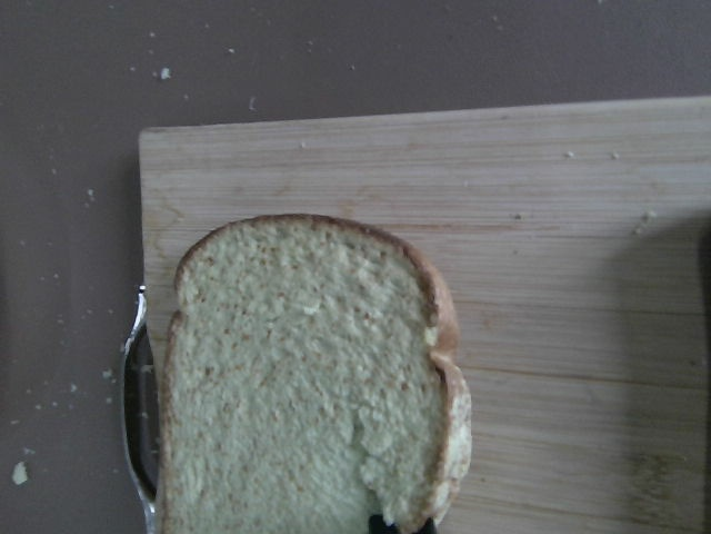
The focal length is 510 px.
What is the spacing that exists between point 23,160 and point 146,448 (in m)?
0.151

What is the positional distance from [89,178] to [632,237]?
0.227m

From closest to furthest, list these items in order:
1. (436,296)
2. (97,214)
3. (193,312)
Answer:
(436,296)
(193,312)
(97,214)

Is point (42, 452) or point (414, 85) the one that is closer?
point (414, 85)

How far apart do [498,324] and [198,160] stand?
0.423ft

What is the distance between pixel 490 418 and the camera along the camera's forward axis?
0.570 feet

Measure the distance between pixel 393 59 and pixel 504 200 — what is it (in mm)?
71

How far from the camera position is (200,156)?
0.662 ft

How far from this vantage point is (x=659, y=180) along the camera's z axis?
0.511ft

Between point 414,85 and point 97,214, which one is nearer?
point 414,85

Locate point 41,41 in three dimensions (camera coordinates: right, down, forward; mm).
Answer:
(-150, -106, 243)

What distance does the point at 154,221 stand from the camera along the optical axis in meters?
0.210

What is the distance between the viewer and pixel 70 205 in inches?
9.58

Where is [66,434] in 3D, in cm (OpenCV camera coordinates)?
(-14.3, 8.3, 25.3)

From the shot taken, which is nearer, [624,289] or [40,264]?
[624,289]

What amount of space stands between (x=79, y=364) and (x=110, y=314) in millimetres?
32

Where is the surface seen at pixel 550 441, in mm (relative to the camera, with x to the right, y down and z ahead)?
(64, 58, 169)

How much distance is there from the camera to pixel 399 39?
0.194 meters

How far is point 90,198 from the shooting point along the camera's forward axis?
240 millimetres

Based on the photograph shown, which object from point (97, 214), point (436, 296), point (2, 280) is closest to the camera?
point (436, 296)

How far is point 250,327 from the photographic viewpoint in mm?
174

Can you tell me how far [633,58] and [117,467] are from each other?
0.275 metres

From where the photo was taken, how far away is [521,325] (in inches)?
6.69
